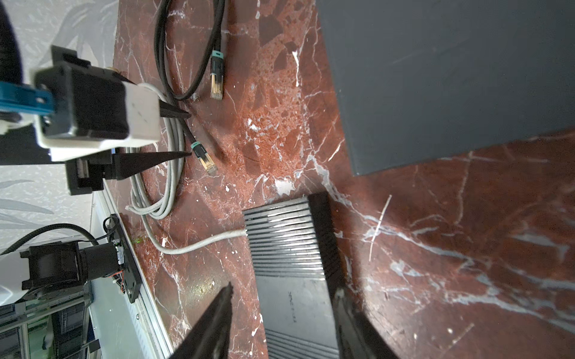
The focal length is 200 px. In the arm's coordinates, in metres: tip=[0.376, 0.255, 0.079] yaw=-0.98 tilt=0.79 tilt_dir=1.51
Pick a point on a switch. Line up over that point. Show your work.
Switch: at (289, 270)
Where the gripper would land: (320, 265)
Offset right in the image ≈ -0.024 m
Offset up in the image ≈ -0.009 m
Image right, in the arm's axes = (cos(yaw), sin(yaw)) = (cos(-0.98), sin(-0.98)) = (0.557, -0.830)
Image up, in the arm's axes = (-sin(yaw), cos(yaw)) = (0.830, 0.557)
Move = offset right · image right + offset up · image up = -0.024 · (0.557, -0.830) + (-0.009) · (0.830, 0.557) = (-0.021, 0.015) m
Target = tip + move = (0.376, 0.255) + (-0.021, 0.015) = (0.355, 0.270) m
Distance to move = √((-0.021)² + 0.015²) = 0.026 m
Lined up to begin with (within 0.02 m)? 0.026 ≥ 0.02, so no
